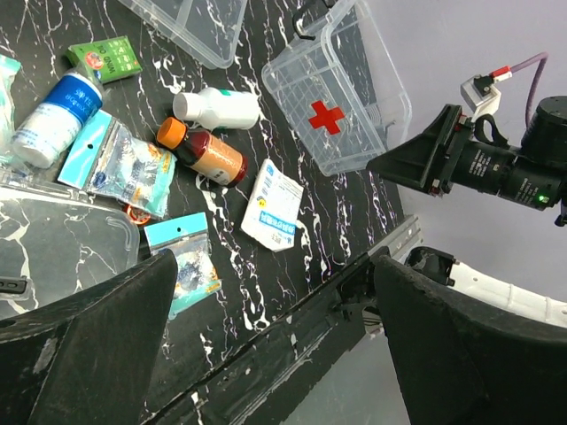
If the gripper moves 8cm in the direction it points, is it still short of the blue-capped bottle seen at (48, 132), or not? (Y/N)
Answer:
Y
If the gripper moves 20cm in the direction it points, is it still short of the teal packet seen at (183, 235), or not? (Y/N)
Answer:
N
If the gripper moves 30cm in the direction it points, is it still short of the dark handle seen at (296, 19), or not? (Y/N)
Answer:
Y
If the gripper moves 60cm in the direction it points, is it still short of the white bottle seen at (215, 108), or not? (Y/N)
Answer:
N
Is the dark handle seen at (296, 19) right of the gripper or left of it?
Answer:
right
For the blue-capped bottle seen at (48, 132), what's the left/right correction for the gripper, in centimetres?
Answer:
left 17.3cm
